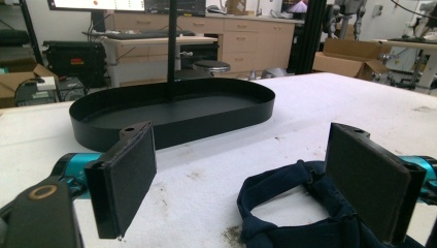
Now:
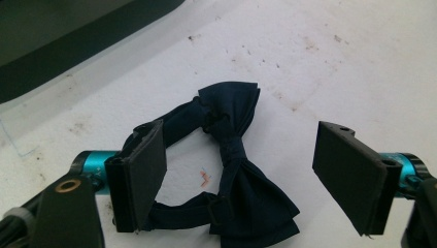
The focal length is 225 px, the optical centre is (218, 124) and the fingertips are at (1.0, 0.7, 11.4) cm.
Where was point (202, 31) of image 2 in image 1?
[285, 135]
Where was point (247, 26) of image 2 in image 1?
[319, 137]
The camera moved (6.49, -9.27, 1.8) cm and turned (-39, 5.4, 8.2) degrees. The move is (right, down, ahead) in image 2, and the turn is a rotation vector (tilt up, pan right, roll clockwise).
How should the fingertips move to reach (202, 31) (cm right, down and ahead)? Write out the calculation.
In image 1: (285, 135)
Lens distortion: small
Without the rotation = (285, 135) rotated by (39, -5.4, -8.2) degrees = (264, -50)
Disparity in y = -50 − 31 = -81 px
Pixels from centre = -50 − 124 = -174 px
Depth = (focal length × move down − pixels from centre × move ahead) / disparity = (225 × (-9.27) − (-174) × 1.8) / (-81) = (-2085.75 − (-313.2)) / (-81) = -1772.55 / (-81) = 21.9 cm
Right of the camera = (x − centre x) × depth / focal length = (202 − 218) × 21.9 / 225 = -1.6 cm
Down from the camera = (y − centre y) × depth / focal length = (31 − 124) × 21.9 / 225 = -9.1 cm
Offset = (right, down, depth) − fingertips = (-1.6, -9.1, 21.9) − (1.0, 0.7, 11.4) = (-2.6, -9.8, 10.5) cm
Would the fingertips close on that exact spot? no
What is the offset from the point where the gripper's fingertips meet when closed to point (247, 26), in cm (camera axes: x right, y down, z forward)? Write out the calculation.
In image 1: (319, 137)
Lens distortion: small
Without the rotation = (319, 137) rotated by (39, -5.4, -8.2) degrees = (304, -52)
Disparity in y = -52 − 26 = -78 px
Pixels from centre = -52 − 124 = -176 px
Depth = (focal length × move down − pixels from centre × move ahead) / disparity = (225 × (-9.27) − (-176) × 1.8) / (-78) = (-2085.75 − (-316.8)) / (-78) = -1768.95 / (-78) = 22.7 cm
Right of the camera = (x − centre x) × depth / focal length = (247 − 218) × 22.7 / 225 = 2.9 cm
Down from the camera = (y − centre y) × depth / focal length = (26 − 124) × 22.7 / 225 = -9.9 cm
Offset = (right, down, depth) − fingertips = (2.9, -9.9, 22.7) − (1.0, 0.7, 11.4) = (1.9, -10.6, 11.3) cm
Would the fingertips close on that exact spot? no
